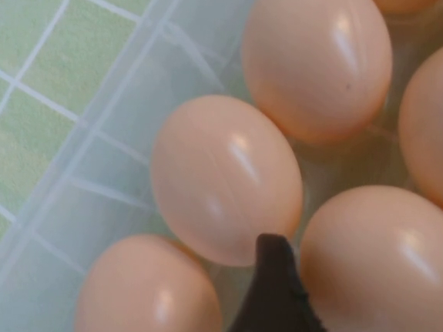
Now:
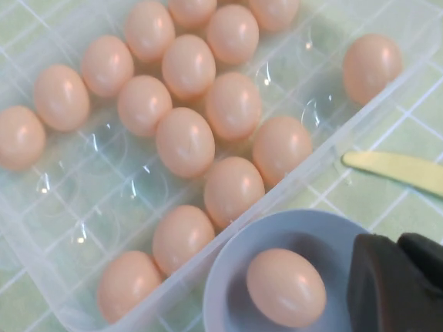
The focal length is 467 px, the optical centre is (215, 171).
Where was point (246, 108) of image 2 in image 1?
out of view
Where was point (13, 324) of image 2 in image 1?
out of view
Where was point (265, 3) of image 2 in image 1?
out of view
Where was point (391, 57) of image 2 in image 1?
out of view
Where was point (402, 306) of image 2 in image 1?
on the gripper
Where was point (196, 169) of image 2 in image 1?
out of view
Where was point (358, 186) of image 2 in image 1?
out of view
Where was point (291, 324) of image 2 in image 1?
out of view
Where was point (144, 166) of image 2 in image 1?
out of view
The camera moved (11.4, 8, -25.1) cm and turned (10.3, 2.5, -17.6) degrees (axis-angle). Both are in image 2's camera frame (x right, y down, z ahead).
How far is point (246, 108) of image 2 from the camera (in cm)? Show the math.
Same point in image 1: out of view, so can't triangulate
Depth by eye ~ 33.5 cm
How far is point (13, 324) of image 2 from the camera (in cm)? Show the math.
Same point in image 1: out of view, so can't triangulate
Depth by eye ~ 34.2 cm
